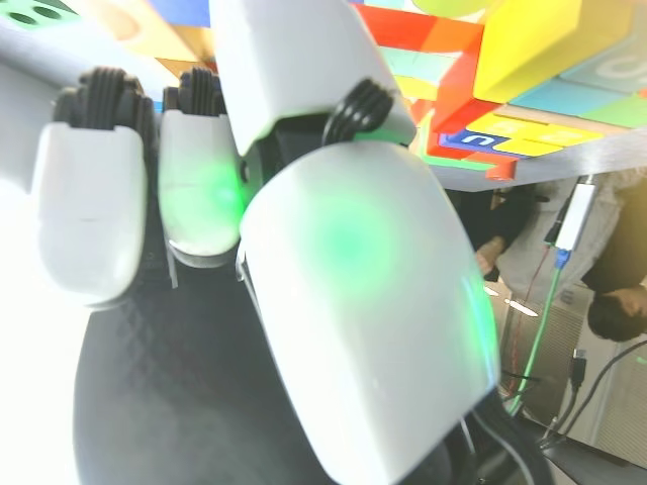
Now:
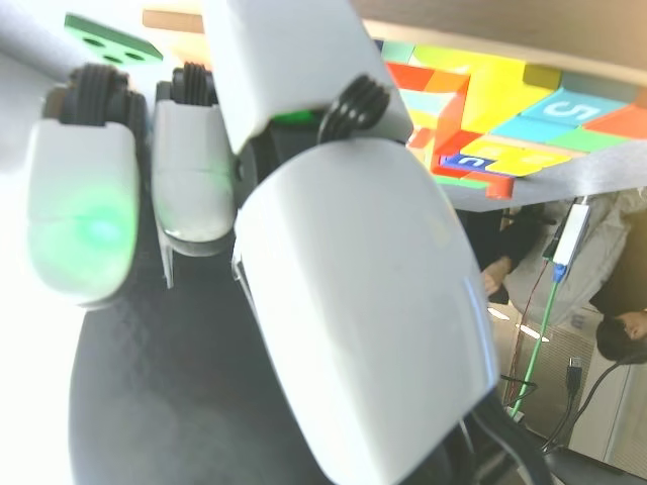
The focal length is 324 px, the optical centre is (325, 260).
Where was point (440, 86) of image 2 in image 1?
[442, 43]
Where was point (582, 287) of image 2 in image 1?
[575, 265]
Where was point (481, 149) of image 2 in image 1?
[493, 124]
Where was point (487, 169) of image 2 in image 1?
[496, 148]
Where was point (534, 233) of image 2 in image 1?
[526, 211]
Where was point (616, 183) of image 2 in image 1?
[629, 161]
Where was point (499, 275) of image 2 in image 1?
[492, 255]
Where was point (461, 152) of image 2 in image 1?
[467, 128]
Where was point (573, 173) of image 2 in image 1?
[583, 151]
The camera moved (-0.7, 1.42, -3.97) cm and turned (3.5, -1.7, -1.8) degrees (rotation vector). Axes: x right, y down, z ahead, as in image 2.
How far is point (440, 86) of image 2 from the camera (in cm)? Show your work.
Same point in image 1: (442, 43)
Lens distortion: too large to triangulate
Depth by eye ~ 18.9 cm
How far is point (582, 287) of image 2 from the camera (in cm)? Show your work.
Same point in image 1: (575, 265)
Lens distortion: too large to triangulate
Depth by eye ~ 115.4 cm
